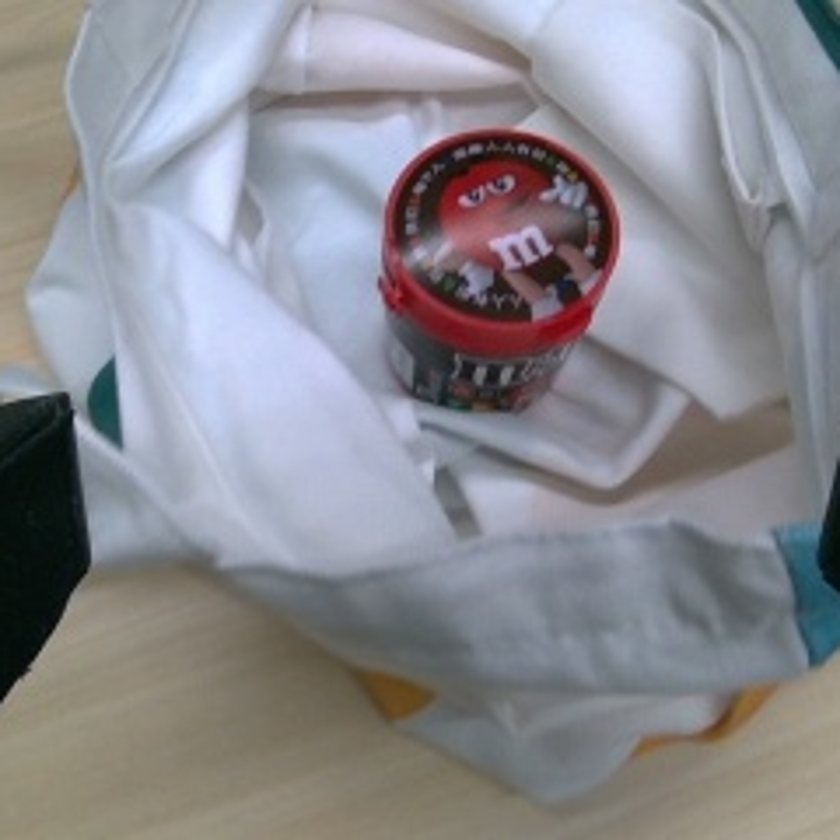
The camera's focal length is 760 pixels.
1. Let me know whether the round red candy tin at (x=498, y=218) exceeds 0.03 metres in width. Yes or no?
yes
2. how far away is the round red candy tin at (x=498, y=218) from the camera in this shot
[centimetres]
20.4 centimetres
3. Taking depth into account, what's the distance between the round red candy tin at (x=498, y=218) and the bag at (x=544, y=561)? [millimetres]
98 millimetres
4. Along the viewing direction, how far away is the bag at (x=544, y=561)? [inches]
5.9 inches
